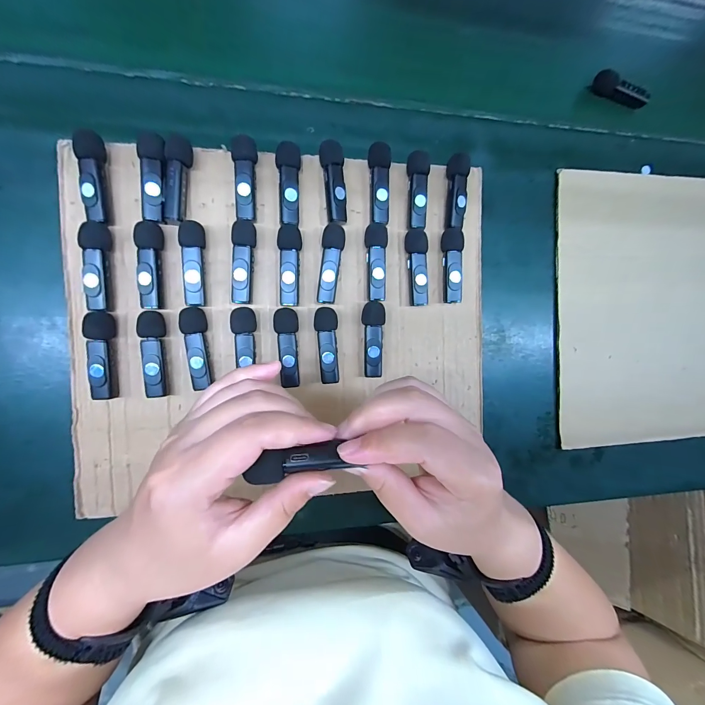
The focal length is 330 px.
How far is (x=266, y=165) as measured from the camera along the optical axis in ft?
0.899

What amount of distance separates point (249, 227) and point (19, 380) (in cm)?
22.5

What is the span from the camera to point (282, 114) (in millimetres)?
305

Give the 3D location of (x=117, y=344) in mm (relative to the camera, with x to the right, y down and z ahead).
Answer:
(-185, -6, 260)

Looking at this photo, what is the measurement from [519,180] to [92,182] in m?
0.375

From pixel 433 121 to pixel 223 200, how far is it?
8.71 inches

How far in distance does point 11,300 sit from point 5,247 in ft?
0.142

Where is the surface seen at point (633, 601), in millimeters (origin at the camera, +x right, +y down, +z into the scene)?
(520, 460, 611)

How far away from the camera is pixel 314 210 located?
284 millimetres

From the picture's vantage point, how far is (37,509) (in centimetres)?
27.5

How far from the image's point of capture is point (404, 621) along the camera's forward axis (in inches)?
8.54

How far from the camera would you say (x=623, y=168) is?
0.369m

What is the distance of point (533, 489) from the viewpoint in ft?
1.154

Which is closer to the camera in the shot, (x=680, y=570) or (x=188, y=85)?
(x=188, y=85)

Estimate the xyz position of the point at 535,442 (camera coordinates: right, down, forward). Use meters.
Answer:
(0.197, 0.097, 0.355)

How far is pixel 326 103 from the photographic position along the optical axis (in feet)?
1.033

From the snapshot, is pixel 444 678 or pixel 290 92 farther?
pixel 290 92

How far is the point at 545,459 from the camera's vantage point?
357 mm

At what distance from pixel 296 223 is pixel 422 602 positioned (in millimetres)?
302

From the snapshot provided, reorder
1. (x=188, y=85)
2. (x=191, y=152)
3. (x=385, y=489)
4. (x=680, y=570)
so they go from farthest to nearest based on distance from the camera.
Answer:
(x=680, y=570), (x=188, y=85), (x=191, y=152), (x=385, y=489)

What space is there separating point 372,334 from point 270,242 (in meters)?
0.117

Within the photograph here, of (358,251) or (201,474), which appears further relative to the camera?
(358,251)

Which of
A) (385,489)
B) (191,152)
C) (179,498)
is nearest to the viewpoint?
(179,498)
